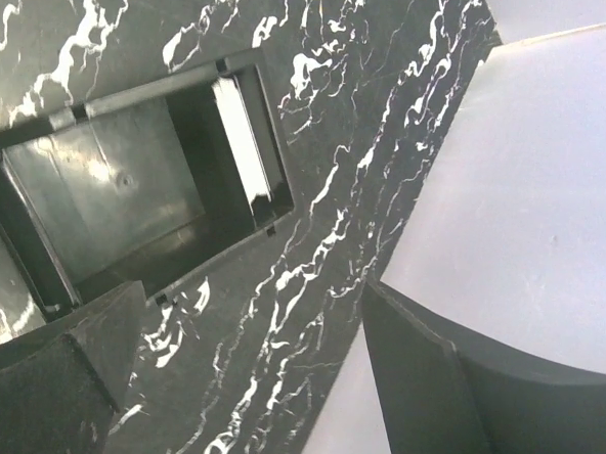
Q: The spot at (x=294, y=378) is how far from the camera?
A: 45.9 centimetres.
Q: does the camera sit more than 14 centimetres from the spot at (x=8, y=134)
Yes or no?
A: yes
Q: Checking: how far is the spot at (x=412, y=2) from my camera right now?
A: Depth: 50.4 centimetres.
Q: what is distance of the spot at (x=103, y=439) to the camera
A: About 10.4 centimetres.
